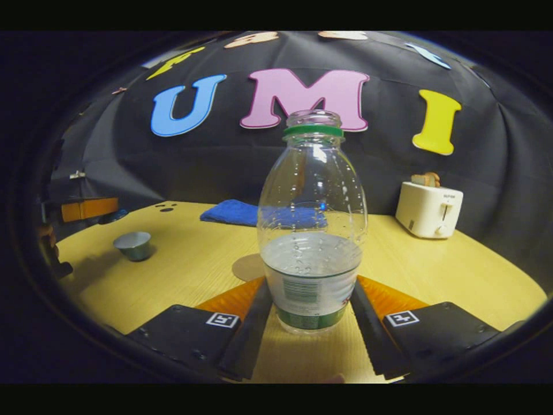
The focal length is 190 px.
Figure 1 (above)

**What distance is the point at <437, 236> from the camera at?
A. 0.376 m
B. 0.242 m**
A.

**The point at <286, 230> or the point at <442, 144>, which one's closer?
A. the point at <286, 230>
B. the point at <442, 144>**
A.

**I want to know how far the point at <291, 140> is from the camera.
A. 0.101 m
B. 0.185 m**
A.

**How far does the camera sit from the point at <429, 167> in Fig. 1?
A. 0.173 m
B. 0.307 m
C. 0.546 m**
C.

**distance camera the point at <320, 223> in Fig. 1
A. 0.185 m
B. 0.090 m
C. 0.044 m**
B.

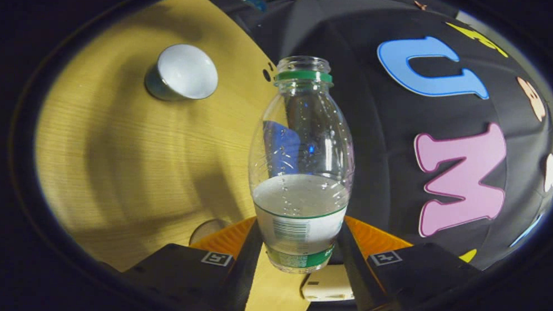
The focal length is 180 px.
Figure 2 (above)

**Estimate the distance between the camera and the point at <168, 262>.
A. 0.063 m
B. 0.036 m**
A.

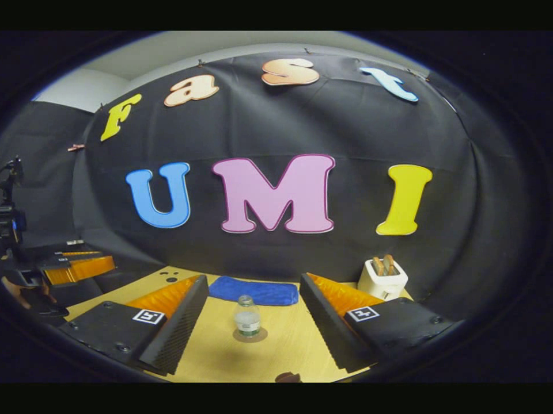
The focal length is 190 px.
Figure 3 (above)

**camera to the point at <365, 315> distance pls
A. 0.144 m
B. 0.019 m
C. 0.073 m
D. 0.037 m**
C.

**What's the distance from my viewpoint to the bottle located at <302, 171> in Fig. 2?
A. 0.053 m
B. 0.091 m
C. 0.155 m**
B.

